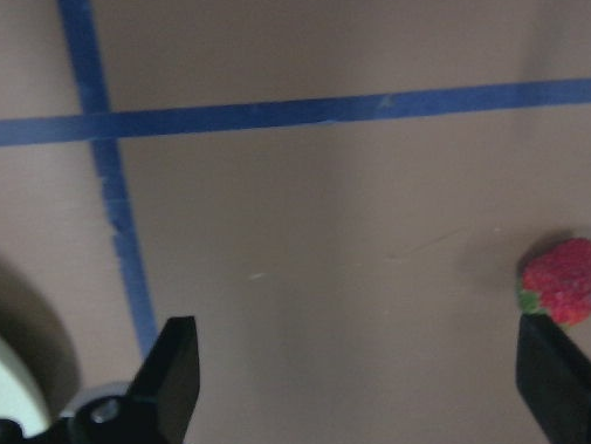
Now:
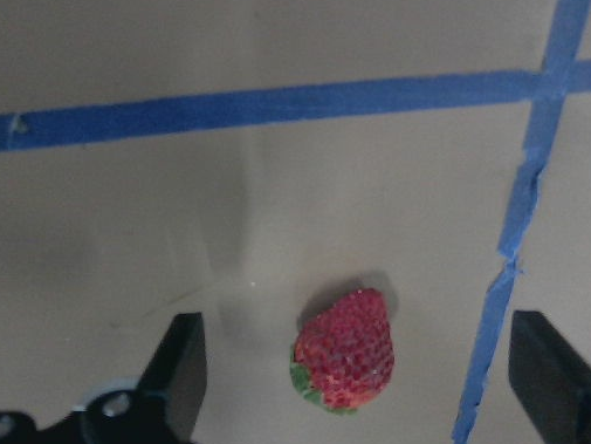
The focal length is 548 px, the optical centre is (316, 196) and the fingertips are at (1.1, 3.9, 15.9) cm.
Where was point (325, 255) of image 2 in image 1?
[552, 210]
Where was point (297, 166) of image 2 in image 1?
[550, 141]
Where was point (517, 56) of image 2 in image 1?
out of view
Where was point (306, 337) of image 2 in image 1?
[535, 270]
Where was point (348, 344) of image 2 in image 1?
[574, 274]
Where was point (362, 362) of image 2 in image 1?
[584, 288]
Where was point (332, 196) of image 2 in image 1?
[568, 165]
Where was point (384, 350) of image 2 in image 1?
out of view
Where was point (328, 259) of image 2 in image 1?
[554, 213]
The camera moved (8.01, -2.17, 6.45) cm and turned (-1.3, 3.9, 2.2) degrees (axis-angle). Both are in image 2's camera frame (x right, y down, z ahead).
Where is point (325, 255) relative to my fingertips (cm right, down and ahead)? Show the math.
In image 1: (552, 210)
Lens distortion: small
With the camera's turn undone = (552, 210) rotated by (1.3, -3.9, -2.2) degrees = (509, 189)
Parallax in x = 509 - 325 = 184 px
Pixels from centre = 509 - 316 = 193 px
Depth = (focal length * move right - pixels from centre * move ahead) / parallax = (548 * 8.01 - 193 * 6.45) / 184 = (4389.48 - 1244.85) / 184 = 3144.63 / 184 = 17.1 cm
Right of the camera = (x - centre x) * depth / focal length = (325 - 316) * 17.1 / 548 = 0.3 cm
Down from the camera = (y - centre y) * depth / focal length = (255 - 196) * 17.1 / 548 = 1.8 cm
Offset = (right, down, depth) - fingertips = (0.3, 1.8, 17.1) - (1.1, 3.9, 15.9) = (-0.8, -2.1, 1.2) cm
If I closed now, would that point be between the fingertips? no
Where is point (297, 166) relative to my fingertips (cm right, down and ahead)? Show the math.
In image 1: (550, 141)
Lens distortion: small
With the camera's turn undone = (550, 141) rotated by (1.3, -3.9, -2.2) degrees = (505, 122)
Parallax in x = 505 - 297 = 208 px
Pixels from centre = 505 - 316 = 189 px
Depth = (focal length * move right - pixels from centre * move ahead) / parallax = (548 * 8.01 - 189 * 6.45) / 208 = (4389.48 - 1219.05) / 208 = 3170.43 / 208 = 15.2 cm
Right of the camera = (x - centre x) * depth / focal length = (297 - 316) * 15.2 / 548 = -0.5 cm
Down from the camera = (y - centre y) * depth / focal length = (166 - 196) * 15.2 / 548 = -0.8 cm
Offset = (right, down, depth) - fingertips = (-0.5, -0.8, 15.2) - (1.1, 3.9, 15.9) = (-1.6, -4.7, -0.7) cm
If I closed now, would that point be between the fingertips? no
